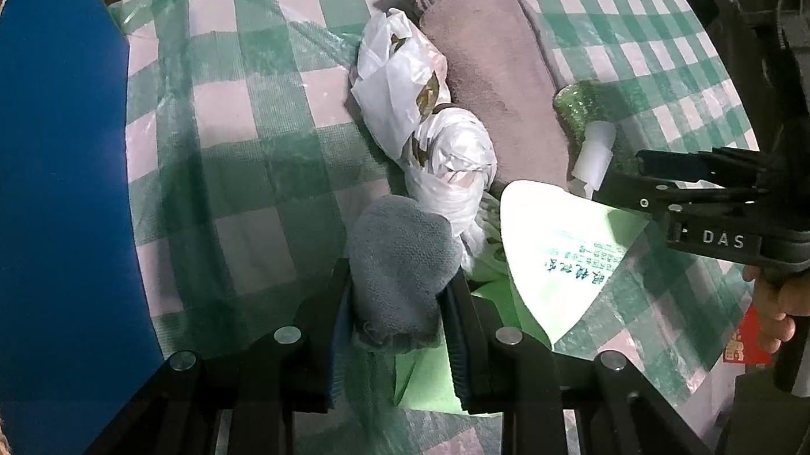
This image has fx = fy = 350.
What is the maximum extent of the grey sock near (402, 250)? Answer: 49 millimetres.
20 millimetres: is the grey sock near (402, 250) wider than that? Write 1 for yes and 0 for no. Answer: 1
